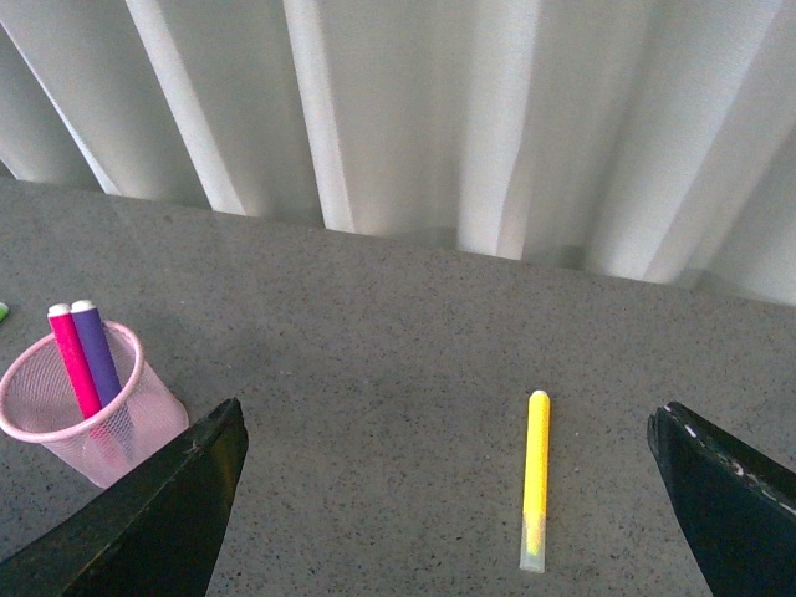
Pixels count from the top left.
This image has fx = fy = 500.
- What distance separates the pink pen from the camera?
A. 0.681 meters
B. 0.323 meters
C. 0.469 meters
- B
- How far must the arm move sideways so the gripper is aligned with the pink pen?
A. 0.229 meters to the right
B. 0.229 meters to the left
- B
